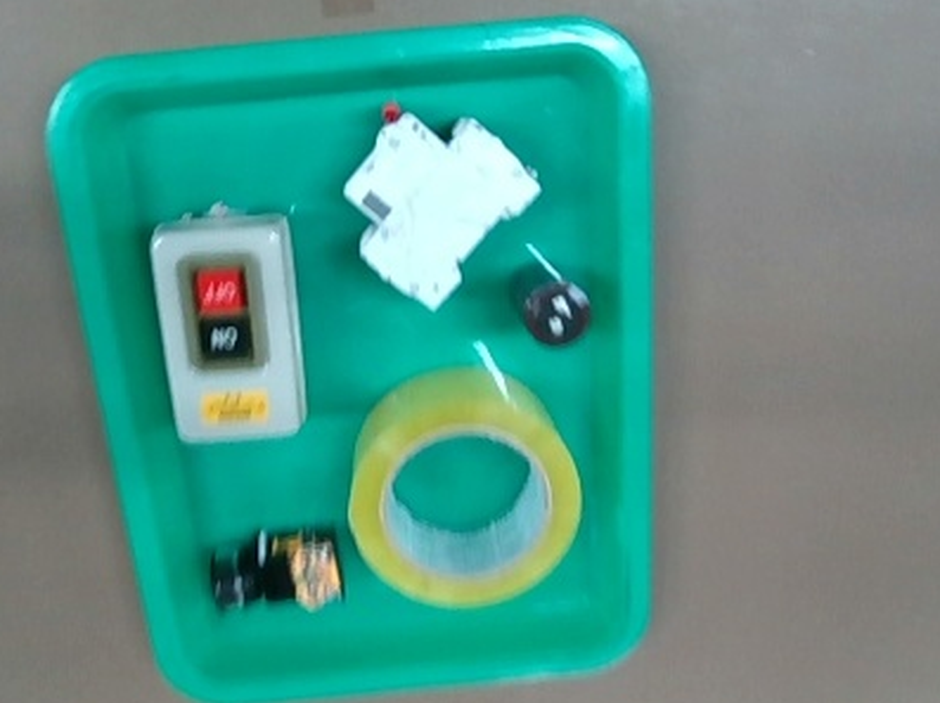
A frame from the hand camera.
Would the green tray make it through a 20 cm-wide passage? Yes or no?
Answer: No.
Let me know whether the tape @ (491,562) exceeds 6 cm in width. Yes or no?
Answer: Yes.
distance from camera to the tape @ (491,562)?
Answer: About 47 cm.
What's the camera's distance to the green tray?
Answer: I'd say 42 cm.
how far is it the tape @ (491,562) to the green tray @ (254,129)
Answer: Looks like 24 cm.
